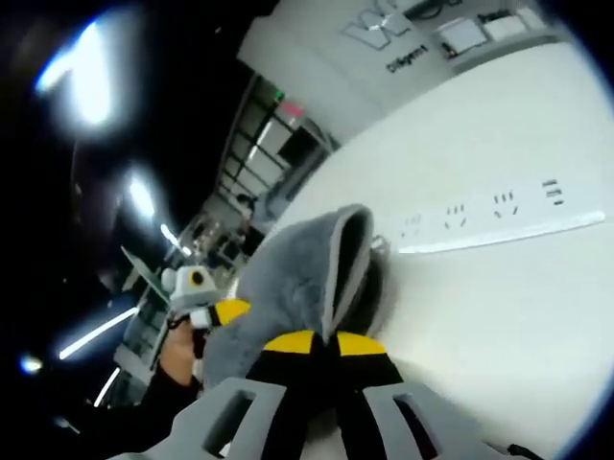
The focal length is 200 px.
the spot at pixel (x=272, y=182) depth (centimetres) = 466
Euclidean the spot at pixel (x=187, y=299)–the spot at pixel (x=353, y=246) (centimetres) = 26
the spot at pixel (x=495, y=244) observed depth (centimetres) = 9
closer: the spot at pixel (x=353, y=246) or the spot at pixel (x=349, y=172) = spot at pixel (x=353, y=246)
distance from the spot at pixel (x=495, y=244) to the spot at pixel (x=261, y=103) (centimetres) = 401
the spot at pixel (x=261, y=103) range from camera (centimetres) = 301
